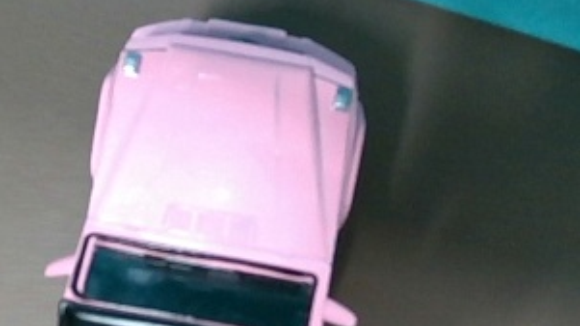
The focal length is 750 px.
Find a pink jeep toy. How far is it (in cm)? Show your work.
Position in the image: (228, 130)
Opposite edges: (196, 318), (247, 25)
Span in pixels = sqrt((247 - 196)**2 + (318 - 25)**2) = 297 px
True span ~ 5.4 cm
Distance from the camera = focal length * true span / span in pixels = 750 * 5.4 / 297 = 13.6 cm
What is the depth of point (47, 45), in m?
0.18
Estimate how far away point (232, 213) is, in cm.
12.5
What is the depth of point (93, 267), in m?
0.12
